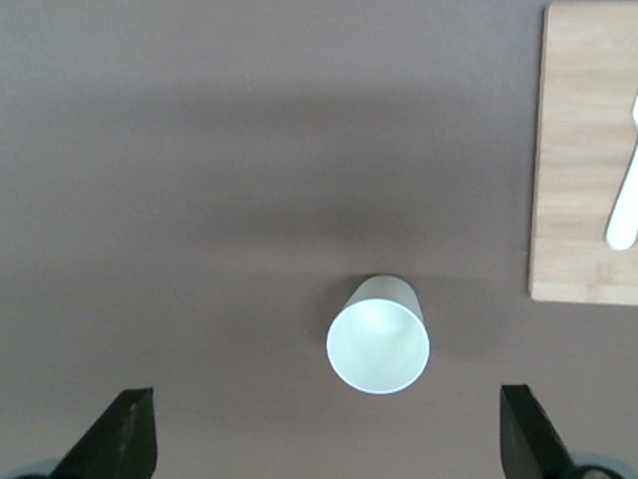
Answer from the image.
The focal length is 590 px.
Check the distance from my fingertips to the cup. Answer: about 33.2 cm
